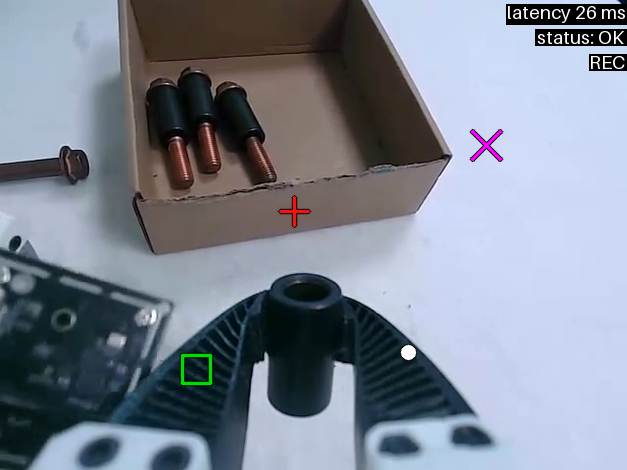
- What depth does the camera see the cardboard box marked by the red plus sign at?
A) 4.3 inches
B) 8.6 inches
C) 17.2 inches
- B)
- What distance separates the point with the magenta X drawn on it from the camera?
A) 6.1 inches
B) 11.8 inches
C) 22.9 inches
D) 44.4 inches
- B)
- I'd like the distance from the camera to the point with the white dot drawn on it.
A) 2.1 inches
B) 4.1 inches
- B)
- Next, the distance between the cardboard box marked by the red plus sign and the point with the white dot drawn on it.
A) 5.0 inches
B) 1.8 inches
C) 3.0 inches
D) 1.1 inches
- A)
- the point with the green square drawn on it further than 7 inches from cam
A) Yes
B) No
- B)
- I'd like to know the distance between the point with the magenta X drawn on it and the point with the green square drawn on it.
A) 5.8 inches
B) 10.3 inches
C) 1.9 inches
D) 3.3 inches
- B)
